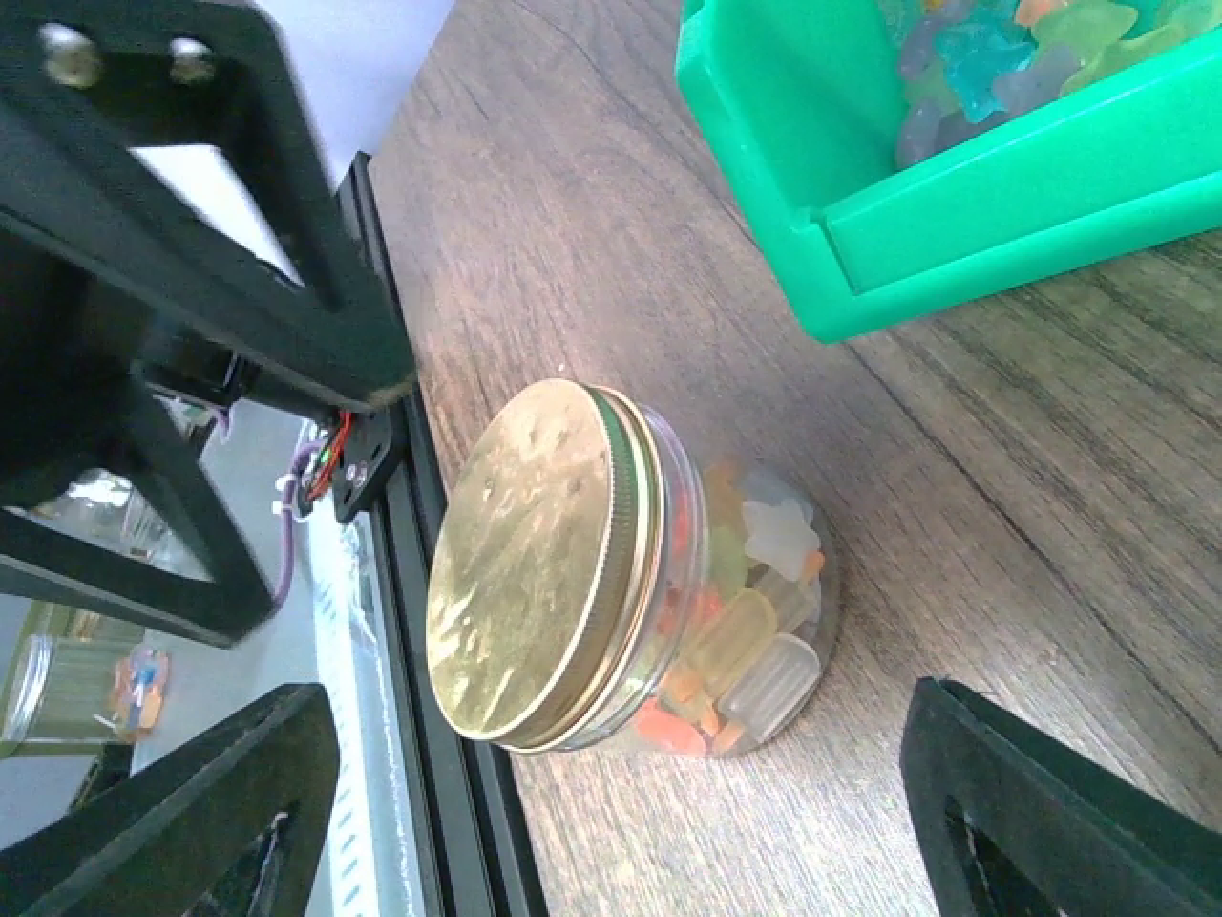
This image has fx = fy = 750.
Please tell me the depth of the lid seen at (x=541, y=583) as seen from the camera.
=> 15.5cm
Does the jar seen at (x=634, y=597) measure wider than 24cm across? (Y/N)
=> N
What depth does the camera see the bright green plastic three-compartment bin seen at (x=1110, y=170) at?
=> 12.2cm
